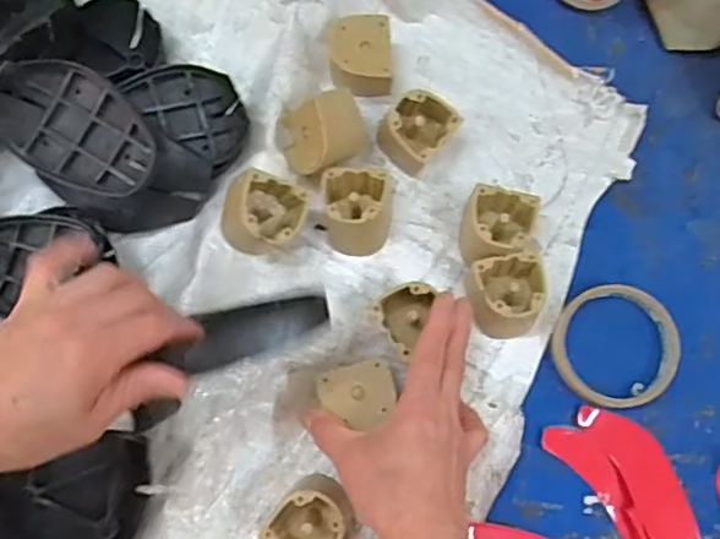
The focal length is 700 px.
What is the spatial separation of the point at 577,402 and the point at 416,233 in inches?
6.48

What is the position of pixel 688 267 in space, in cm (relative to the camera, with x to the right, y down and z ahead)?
(24.1, -0.1, 51.7)

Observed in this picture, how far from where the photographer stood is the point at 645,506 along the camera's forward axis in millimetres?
473

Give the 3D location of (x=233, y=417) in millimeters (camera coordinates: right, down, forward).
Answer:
(-86, 100, 477)

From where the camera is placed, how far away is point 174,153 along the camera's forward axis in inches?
19.28

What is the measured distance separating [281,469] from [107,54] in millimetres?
340

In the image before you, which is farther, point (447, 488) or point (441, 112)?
point (441, 112)

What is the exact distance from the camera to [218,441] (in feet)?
1.55

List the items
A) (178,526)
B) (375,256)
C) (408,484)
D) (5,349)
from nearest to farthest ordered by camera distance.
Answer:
1. (5,349)
2. (408,484)
3. (178,526)
4. (375,256)

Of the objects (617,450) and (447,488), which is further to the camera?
(617,450)

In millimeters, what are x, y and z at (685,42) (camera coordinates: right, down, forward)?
(249, -174, 539)

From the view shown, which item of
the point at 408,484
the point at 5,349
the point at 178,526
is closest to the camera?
the point at 5,349

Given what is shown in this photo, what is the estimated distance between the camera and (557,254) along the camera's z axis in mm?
516

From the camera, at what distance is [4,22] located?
533 millimetres

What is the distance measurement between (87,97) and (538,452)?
394 mm

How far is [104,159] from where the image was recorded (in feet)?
1.57

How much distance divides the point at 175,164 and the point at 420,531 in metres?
0.29

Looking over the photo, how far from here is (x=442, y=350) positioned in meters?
0.44

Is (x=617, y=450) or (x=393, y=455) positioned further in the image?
(x=617, y=450)

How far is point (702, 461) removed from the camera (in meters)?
0.49

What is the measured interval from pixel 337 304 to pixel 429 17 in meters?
0.24

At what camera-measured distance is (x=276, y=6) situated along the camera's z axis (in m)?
0.54

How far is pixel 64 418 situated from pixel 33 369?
0.03m
